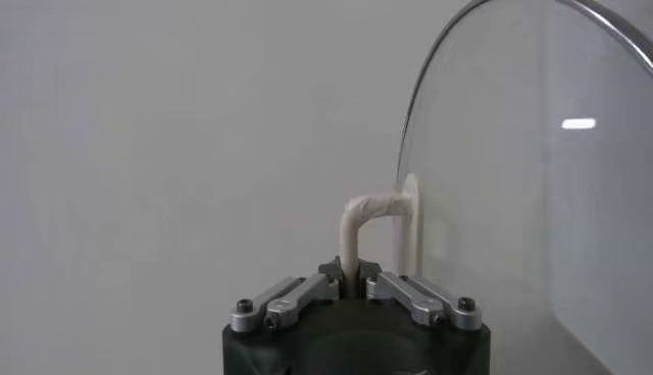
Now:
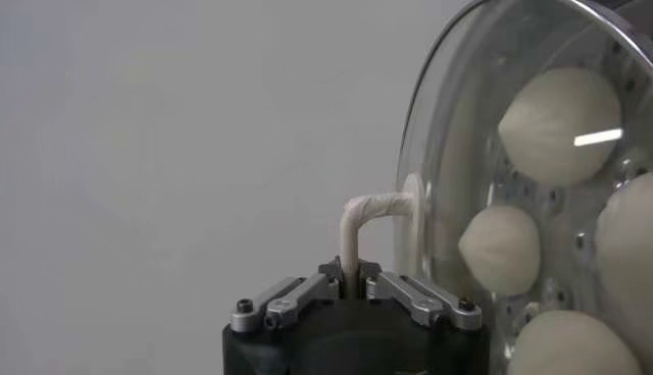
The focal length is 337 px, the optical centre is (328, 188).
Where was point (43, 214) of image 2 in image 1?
[76, 29]
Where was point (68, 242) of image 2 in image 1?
[102, 51]
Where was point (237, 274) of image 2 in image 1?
[253, 56]
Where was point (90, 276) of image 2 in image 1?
[125, 80]
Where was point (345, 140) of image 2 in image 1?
out of view
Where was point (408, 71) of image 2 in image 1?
out of view
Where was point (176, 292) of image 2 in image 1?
[200, 84]
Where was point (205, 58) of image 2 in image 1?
out of view
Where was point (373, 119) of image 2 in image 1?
out of view
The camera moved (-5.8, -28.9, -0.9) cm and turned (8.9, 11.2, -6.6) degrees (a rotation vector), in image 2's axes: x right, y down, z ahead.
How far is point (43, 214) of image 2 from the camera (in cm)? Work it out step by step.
Same point in image 1: (76, 29)
Lens distortion: small
Without the rotation = (76, 29) rotated by (-8.9, -11.2, 6.6) degrees = (0, 33)
Shift in y = 33 - 214 = -181 px
Pixels from centre = 33 - 188 = -155 px
Depth = (focal length · move down - pixels from centre · move ahead) / shift = (337 · (-28.9) - (-155) · (-0.9)) / (-181) = (-9739.3 - 139.5) / (-181) = -9878.8 / (-181) = 54.6 cm
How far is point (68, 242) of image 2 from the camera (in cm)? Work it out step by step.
Same point in image 1: (102, 51)
Lens distortion: small
Without the rotation = (102, 51) rotated by (-8.9, -11.2, 6.6) degrees = (27, 61)
Shift in y = 61 - 242 = -181 px
Pixels from centre = 61 - 188 = -127 px
Depth = (focal length · move down - pixels from centre · move ahead) / shift = (337 · (-28.9) - (-127) · (-0.9)) / (-181) = (-9739.3 - 114.3) / (-181) = -9853.6 / (-181) = 54.4 cm
